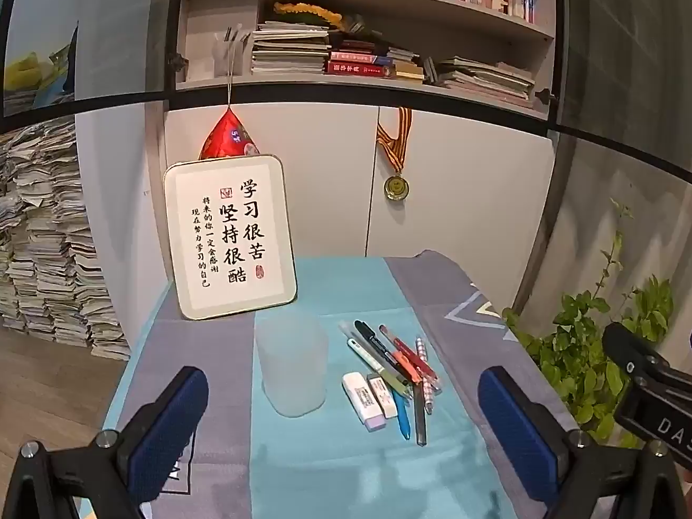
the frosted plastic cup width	6.7 centimeters.
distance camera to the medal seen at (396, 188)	77.2 centimeters.
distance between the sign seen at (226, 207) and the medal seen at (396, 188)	44.7 centimeters.
